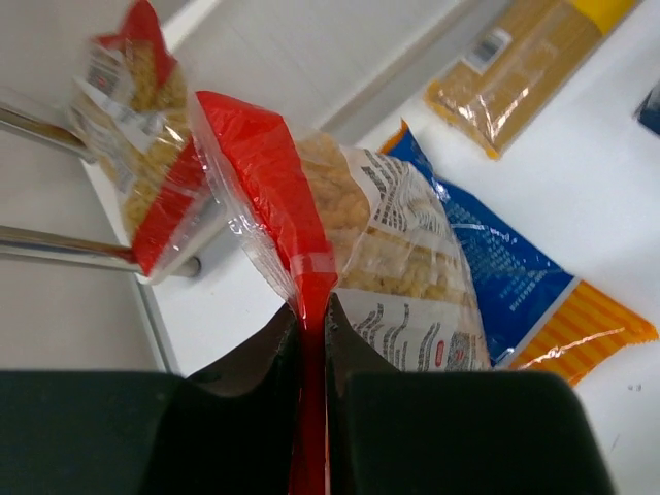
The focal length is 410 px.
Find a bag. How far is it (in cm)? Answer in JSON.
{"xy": [127, 110], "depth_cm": 31.3}
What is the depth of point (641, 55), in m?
0.331
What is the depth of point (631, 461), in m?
0.299
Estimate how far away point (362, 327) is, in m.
0.154
